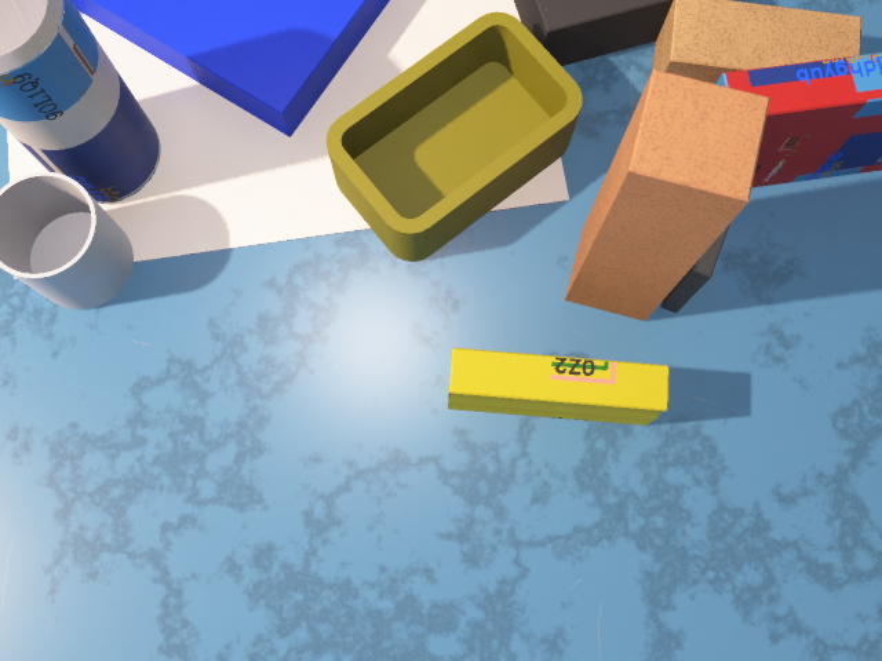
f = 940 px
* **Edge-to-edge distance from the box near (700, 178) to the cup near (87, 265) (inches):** 8.3
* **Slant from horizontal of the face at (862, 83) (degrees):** 0
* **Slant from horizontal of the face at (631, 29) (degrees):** 90
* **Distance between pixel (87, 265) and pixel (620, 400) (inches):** 9.4
